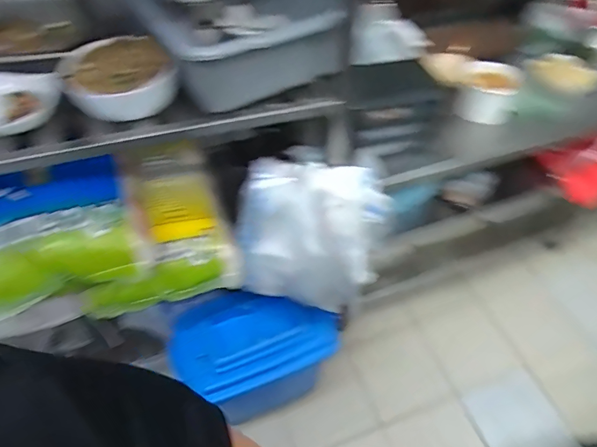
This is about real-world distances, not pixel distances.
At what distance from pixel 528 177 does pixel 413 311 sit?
24.61 inches

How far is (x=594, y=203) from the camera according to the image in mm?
1545

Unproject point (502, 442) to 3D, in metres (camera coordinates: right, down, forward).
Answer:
(0.676, 0.726, 1.360)

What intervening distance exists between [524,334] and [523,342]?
36 mm

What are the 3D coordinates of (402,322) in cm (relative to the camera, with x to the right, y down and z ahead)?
(38.6, 36.8, 154.9)

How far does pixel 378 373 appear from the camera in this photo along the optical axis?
1.48m

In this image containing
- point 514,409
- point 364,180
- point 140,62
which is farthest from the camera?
point 514,409

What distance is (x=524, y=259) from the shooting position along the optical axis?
1.71 m

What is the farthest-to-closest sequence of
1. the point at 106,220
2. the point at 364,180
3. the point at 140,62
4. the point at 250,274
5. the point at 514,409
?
1. the point at 514,409
2. the point at 250,274
3. the point at 364,180
4. the point at 106,220
5. the point at 140,62

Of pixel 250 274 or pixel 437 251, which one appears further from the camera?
pixel 437 251

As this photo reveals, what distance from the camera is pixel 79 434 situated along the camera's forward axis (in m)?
0.20

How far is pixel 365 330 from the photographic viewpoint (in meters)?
1.52

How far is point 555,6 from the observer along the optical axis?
1273 millimetres

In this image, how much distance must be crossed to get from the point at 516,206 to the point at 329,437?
1.05 m

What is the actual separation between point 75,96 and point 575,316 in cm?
180.1

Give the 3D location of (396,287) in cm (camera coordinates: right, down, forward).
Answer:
(37.1, 24.3, 158.0)

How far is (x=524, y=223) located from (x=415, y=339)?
680 mm

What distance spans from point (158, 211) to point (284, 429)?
2.719 feet

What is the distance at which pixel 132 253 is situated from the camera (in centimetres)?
90.8

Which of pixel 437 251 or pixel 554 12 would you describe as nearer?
pixel 554 12

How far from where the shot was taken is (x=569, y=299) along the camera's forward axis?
164.0cm

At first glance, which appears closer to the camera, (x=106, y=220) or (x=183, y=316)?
(x=106, y=220)

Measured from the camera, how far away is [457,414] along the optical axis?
4.657 feet
